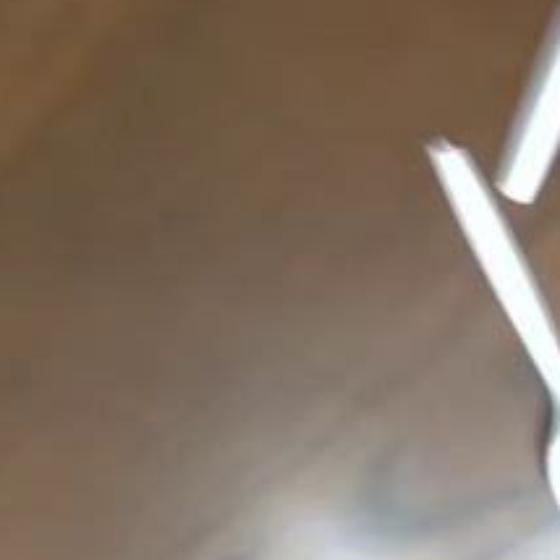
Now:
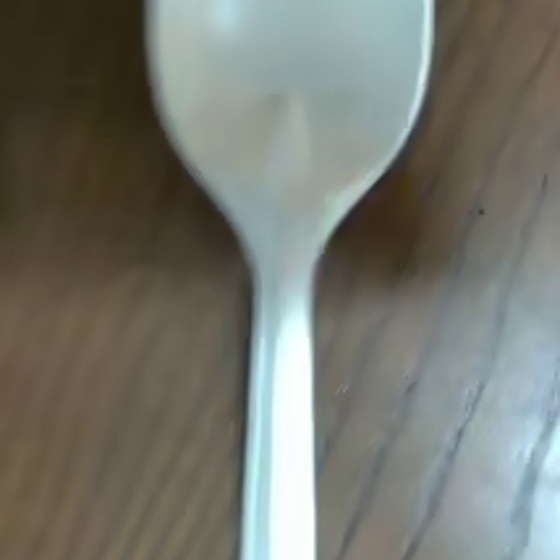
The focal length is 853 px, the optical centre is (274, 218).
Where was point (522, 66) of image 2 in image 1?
out of view
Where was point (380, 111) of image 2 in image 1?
out of view
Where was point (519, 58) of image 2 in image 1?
out of view
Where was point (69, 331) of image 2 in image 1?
out of view
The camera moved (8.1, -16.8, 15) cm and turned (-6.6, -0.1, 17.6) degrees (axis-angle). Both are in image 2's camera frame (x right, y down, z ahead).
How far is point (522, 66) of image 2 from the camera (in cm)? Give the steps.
Same point in image 1: out of view, so can't triangulate
Depth ≈ 12.2 cm
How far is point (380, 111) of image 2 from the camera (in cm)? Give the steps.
Same point in image 1: out of view, so can't triangulate
Depth ≈ 11.9 cm
